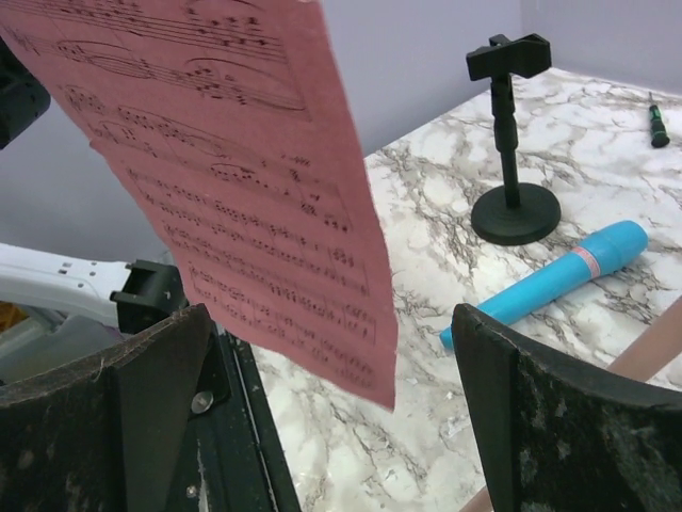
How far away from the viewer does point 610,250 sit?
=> Roughly 0.421 m from the viewpoint.
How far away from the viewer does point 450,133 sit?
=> Roughly 0.743 m from the viewpoint.
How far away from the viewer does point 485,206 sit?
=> Roughly 0.560 m from the viewpoint.
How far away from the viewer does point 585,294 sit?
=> Roughly 0.438 m from the viewpoint.
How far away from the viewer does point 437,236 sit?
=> Roughly 0.575 m from the viewpoint.
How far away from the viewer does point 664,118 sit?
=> Roughly 0.584 m from the viewpoint.
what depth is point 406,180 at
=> Depth: 0.690 m.
